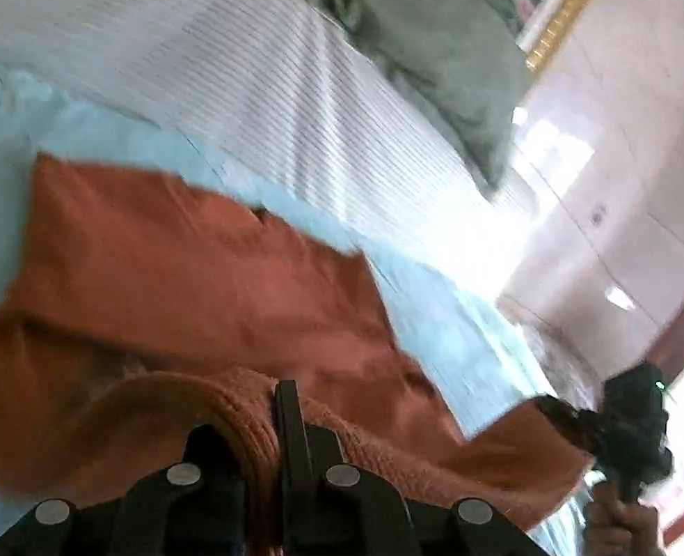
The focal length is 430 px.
the surface at 587,295 depth value - 74 inches.
depth of the surface at 233,182 - 23 inches.
the surface at 233,182 to the surface at 285,31 straight line - 9 inches.
the surface at 285,31 or the surface at 12,502 farther away - The surface at 285,31.
the surface at 587,295 ↔ the surface at 56,143 distance - 85 inches.
camera-nearest of the surface at 212,340 and the surface at 590,110 - The surface at 212,340.
Euclidean the surface at 12,502–the surface at 590,110 - 64 inches.
depth to the surface at 56,143 - 15 inches.
